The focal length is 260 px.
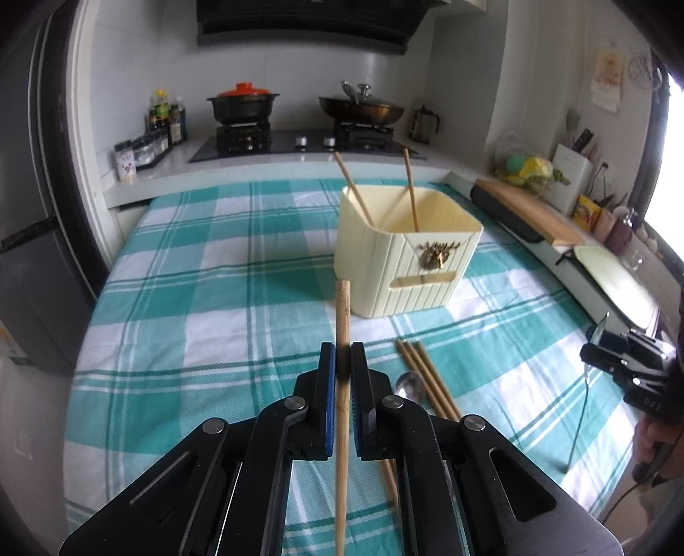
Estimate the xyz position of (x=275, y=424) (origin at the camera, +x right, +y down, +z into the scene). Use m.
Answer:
(-0.017, 0.038, 0.062)

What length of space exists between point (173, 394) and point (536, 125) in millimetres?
1280

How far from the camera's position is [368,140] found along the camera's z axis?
0.83 metres

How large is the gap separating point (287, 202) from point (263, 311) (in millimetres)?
315

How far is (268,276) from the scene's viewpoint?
1.208 feet

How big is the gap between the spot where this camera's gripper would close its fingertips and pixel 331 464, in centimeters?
14.0

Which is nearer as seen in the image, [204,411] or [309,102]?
[204,411]

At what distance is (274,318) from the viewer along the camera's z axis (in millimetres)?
313

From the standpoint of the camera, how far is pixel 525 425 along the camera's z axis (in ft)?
0.72

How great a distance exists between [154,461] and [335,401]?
20.8 cm

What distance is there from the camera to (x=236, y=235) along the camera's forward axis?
440mm

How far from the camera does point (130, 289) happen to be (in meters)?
0.31

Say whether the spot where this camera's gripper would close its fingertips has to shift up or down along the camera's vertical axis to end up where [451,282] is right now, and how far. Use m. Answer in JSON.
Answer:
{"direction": "up", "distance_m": 0.036}

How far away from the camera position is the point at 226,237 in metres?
0.43

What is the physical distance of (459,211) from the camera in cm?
32.8

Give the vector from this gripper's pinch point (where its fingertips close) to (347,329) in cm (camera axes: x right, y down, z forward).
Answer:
(0.4, -1.1, 0.5)

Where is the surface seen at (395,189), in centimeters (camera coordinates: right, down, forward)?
(7.9, -13.3, 35.4)

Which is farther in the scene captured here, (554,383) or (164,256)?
(164,256)

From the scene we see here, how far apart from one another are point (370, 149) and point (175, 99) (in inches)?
32.96

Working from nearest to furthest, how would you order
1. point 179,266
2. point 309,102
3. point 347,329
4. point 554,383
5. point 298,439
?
point 298,439, point 347,329, point 554,383, point 179,266, point 309,102

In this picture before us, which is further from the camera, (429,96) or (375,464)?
(429,96)

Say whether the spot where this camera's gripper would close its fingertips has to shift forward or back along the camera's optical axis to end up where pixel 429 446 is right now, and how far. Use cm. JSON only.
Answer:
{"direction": "back", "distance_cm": 7.8}

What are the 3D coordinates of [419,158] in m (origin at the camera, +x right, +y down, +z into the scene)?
(0.269, -0.420, 0.792)

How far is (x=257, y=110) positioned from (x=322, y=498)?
0.94 metres

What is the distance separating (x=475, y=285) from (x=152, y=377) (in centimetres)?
47.9

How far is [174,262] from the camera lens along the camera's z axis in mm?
370

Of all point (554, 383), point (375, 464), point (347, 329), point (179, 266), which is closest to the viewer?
point (347, 329)
